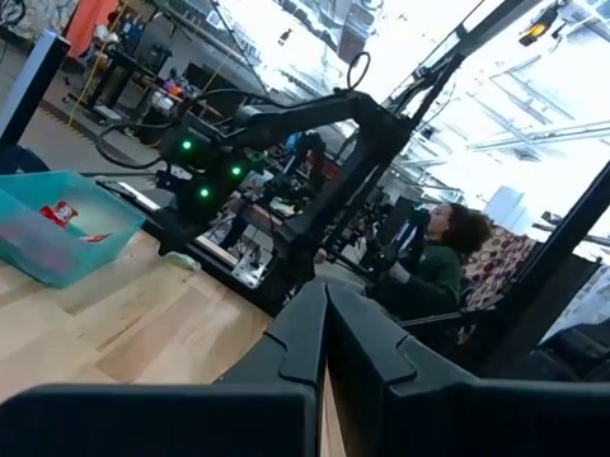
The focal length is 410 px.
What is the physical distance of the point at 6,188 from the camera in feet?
1.390

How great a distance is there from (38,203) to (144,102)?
15.190 feet

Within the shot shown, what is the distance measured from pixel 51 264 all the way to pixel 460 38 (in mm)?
3095

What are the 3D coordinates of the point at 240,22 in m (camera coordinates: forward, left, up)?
(4.497, 0.708, 2.269)

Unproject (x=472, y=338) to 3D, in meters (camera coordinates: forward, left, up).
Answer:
(0.742, -0.298, -0.197)

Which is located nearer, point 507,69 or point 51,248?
point 51,248

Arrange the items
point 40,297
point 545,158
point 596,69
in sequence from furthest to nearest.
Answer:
point 545,158
point 596,69
point 40,297

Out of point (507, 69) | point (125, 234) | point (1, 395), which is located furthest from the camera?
point (507, 69)

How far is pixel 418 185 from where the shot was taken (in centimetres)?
463.2

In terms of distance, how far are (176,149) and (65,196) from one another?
0.164m

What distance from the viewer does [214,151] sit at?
22.91 inches

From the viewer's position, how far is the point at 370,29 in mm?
4365

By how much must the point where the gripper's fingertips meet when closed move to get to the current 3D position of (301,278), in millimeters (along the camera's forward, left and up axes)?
(632, 13, -70)

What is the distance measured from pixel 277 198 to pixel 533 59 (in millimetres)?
2950

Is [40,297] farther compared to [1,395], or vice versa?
[40,297]

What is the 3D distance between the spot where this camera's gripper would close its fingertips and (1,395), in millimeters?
293

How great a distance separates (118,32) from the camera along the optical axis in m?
4.422

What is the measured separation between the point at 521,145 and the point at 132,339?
477.0cm

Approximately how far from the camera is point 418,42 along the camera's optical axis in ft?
13.704

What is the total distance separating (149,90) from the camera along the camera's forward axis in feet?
15.118

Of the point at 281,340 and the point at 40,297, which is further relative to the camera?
the point at 40,297

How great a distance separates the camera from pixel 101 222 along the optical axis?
59.0 cm

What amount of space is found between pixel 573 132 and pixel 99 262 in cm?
452.9

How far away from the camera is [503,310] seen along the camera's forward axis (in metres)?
0.726

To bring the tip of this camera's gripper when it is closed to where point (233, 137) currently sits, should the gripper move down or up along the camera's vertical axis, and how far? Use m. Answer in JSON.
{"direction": "up", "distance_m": 0.148}

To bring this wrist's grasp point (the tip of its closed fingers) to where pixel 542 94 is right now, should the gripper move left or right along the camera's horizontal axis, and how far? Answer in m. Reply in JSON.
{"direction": "right", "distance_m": 2.201}

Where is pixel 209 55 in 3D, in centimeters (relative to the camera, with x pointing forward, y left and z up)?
(456.1, 107.5, 193.7)
